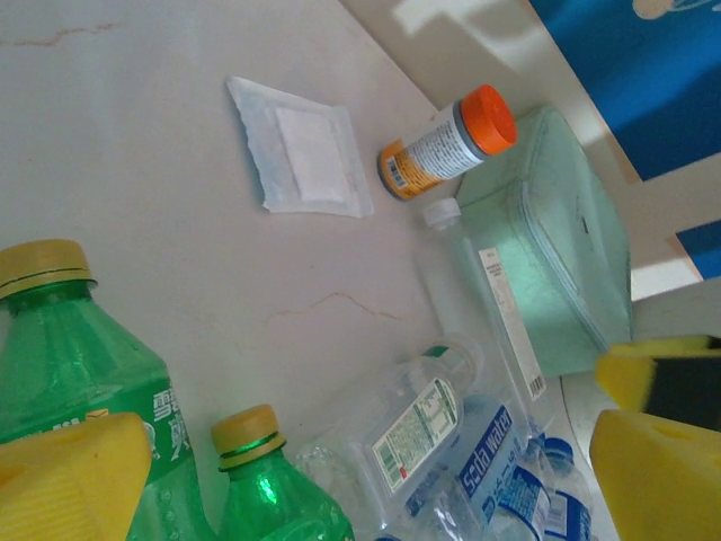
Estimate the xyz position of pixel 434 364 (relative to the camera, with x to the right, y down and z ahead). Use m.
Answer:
(0.049, 0.063, 0.294)

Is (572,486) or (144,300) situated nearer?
(144,300)

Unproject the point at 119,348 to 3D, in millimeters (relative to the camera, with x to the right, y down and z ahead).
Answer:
(-85, 28, 155)

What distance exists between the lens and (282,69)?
1.119 feet

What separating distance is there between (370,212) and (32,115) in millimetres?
225

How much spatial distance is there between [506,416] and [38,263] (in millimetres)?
285

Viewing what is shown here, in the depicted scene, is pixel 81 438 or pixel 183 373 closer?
pixel 81 438

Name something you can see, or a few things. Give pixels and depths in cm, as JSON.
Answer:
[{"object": "pale tabletop", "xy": [169, 147], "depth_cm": 25.3}]

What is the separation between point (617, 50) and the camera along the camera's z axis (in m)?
0.46

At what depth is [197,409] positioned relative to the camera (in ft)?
0.72

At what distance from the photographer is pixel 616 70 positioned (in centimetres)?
48.0

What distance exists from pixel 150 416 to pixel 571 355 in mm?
404

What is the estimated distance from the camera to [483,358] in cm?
35.0

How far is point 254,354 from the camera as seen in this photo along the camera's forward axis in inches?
9.92

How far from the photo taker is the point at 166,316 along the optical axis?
22.4 cm

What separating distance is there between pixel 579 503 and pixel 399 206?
0.28m

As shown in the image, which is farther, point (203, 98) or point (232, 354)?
point (203, 98)

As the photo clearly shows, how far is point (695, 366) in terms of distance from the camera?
8.20 inches
